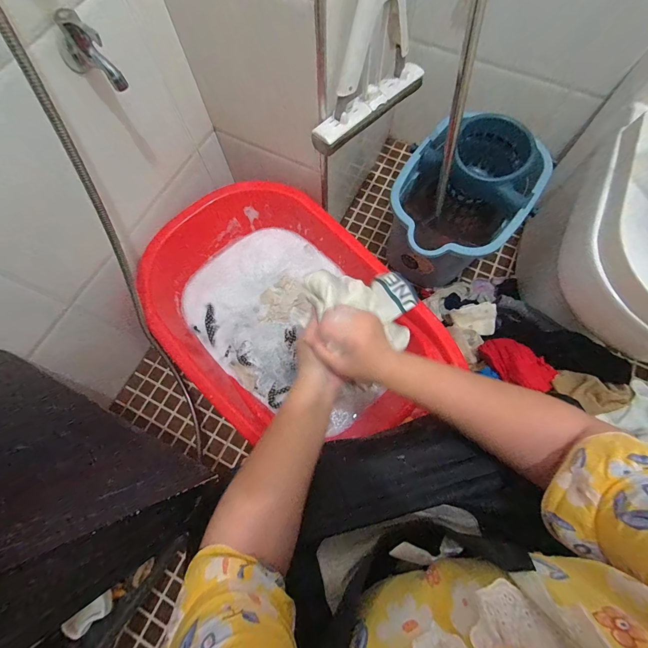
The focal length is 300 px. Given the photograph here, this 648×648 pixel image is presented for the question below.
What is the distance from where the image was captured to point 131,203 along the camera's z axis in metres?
0.630

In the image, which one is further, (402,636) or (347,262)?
(347,262)

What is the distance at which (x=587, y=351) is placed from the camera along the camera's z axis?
0.646 m

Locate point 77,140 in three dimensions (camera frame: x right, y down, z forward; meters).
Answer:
(-0.402, -0.300, 0.497)

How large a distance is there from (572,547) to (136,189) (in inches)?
33.34

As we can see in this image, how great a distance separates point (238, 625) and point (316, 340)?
0.837 feet

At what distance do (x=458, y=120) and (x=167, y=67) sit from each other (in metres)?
0.584

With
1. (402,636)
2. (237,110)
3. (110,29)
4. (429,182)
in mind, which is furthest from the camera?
(429,182)

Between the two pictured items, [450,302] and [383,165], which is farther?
[383,165]

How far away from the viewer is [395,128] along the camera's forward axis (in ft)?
3.540

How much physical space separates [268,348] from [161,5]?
2.202 feet

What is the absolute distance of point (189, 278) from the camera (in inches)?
31.35

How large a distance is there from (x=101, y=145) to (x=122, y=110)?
76mm

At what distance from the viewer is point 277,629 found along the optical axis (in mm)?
221

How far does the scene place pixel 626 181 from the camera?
1.720ft

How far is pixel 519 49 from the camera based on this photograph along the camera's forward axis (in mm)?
834

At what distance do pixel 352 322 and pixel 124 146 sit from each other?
0.570 m

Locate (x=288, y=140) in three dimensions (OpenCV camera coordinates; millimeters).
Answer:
(-82, -427, 708)

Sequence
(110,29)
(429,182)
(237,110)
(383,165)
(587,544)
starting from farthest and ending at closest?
(383,165) > (429,182) > (237,110) > (110,29) > (587,544)

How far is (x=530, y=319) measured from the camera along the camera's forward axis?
0.725m

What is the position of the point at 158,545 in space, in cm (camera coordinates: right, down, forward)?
(-23.8, 31.8, 43.8)

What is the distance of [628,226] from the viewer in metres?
0.501

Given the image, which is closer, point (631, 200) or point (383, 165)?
point (631, 200)
